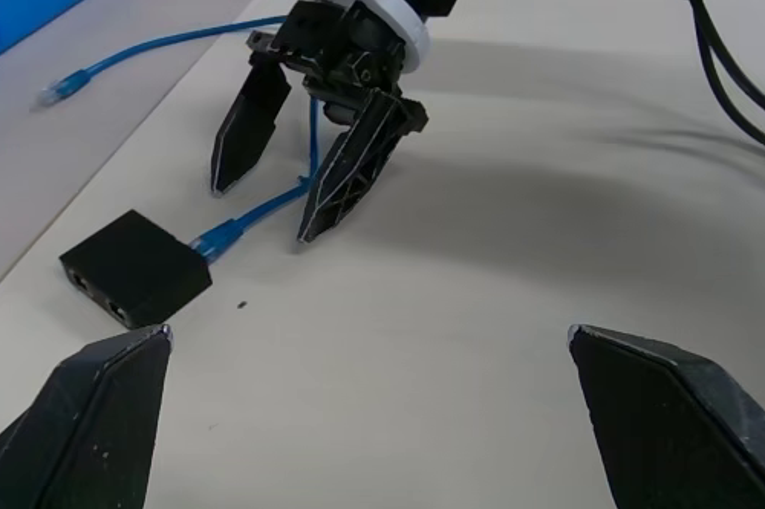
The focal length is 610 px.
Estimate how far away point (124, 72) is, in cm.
42.4
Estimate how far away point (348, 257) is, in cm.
28.9
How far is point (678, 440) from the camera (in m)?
0.074
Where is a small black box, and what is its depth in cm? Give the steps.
Position in the image: (141, 275)
Opposite edges: (95, 302), (177, 238)
Size in the image = √((177 − 95)² + (302 − 238)²) = 104 px
Actual size ≈ 4.8 cm
Distance from the camera = focal length × actual size / size in the image = 610 × 4.8 / 104 = 28.2 cm
